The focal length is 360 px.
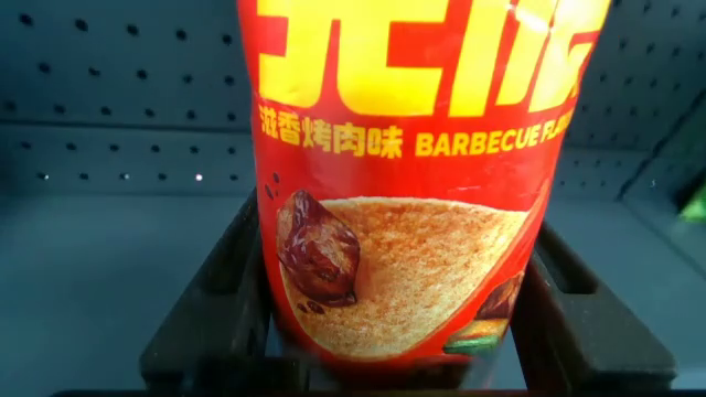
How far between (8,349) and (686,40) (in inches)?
18.62

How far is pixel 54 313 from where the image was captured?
184 millimetres

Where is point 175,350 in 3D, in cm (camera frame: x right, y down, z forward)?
(-3.6, 3.0, 7.3)

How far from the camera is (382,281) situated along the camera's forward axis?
70 millimetres

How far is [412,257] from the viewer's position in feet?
0.222

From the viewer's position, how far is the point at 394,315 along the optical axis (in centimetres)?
7.4

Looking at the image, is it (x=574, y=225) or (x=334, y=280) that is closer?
(x=334, y=280)

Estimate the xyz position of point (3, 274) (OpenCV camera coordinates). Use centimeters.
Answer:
(-19.3, 3.9, 19.5)

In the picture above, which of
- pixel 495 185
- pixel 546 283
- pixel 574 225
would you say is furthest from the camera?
pixel 574 225

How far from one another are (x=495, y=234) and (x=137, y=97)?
230mm

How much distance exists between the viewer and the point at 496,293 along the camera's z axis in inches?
3.10

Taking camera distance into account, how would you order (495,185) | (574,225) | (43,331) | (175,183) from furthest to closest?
(574,225) > (175,183) > (43,331) > (495,185)

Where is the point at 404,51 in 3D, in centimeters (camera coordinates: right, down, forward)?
(0.7, -2.2, 5.3)

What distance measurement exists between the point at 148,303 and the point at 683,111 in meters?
0.453

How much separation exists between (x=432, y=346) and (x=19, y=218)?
27.2cm

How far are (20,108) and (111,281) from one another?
0.116m

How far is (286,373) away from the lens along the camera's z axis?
73mm

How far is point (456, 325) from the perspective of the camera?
7.8 cm

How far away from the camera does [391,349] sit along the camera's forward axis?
7.8 centimetres

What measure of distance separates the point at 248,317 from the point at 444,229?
0.163 feet

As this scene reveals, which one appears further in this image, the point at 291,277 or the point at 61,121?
the point at 61,121

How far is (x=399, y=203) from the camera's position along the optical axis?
6.3cm

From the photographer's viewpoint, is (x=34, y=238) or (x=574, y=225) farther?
(x=574, y=225)
